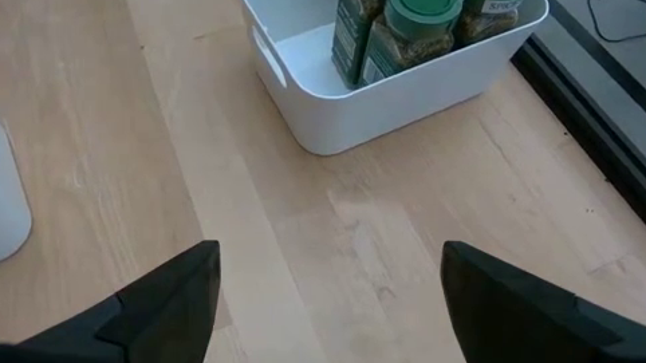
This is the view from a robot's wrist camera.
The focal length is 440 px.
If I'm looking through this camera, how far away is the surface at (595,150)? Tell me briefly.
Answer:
Depth: 352 mm.
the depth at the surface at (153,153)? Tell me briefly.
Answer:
That's 325 mm.
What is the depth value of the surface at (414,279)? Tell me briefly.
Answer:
About 296 mm.
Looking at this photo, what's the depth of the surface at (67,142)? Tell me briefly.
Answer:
It's about 323 mm away.
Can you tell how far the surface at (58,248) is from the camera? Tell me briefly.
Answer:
That's 284 mm.
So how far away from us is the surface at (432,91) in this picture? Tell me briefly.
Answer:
Its depth is about 319 mm.
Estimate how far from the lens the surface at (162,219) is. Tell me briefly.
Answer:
Approximately 301 mm.
